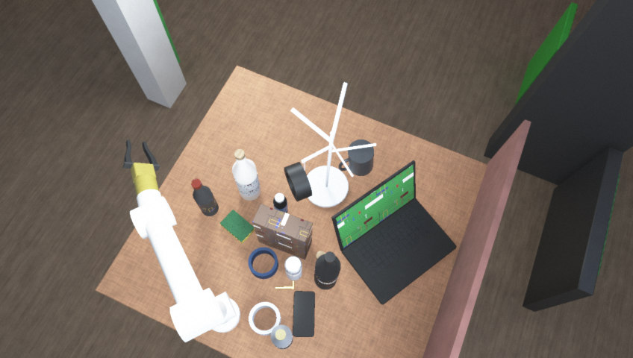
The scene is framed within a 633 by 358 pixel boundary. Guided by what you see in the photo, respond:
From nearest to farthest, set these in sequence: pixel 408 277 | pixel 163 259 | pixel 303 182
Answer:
pixel 163 259 → pixel 303 182 → pixel 408 277

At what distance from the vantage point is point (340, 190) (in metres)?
1.669

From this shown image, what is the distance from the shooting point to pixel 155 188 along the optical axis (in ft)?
4.118

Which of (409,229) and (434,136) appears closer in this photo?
(409,229)

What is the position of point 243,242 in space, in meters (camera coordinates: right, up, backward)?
(-0.247, -0.214, -1.598)

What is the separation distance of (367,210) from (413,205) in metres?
0.219

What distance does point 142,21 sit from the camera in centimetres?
226.0

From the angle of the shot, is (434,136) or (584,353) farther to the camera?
(434,136)

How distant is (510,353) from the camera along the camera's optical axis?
234.5 centimetres

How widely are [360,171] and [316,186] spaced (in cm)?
26.4

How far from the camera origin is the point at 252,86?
1845 millimetres

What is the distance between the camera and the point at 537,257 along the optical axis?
2.501 m

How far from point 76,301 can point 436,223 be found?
186.6cm

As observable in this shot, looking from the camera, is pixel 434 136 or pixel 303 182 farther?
pixel 434 136

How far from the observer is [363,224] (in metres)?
1.561

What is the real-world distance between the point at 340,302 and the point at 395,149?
599mm

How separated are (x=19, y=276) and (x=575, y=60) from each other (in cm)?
281.7

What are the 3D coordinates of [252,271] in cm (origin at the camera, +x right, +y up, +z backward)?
(-20.6, -29.7, -151.7)

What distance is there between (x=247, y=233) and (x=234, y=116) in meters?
0.473

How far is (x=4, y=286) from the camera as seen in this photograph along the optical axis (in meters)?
2.418

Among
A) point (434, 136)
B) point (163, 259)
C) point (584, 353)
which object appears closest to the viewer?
point (163, 259)

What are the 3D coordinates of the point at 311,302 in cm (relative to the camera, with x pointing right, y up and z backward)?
(-1.6, -39.9, -152.2)

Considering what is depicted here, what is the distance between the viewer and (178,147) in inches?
108.17
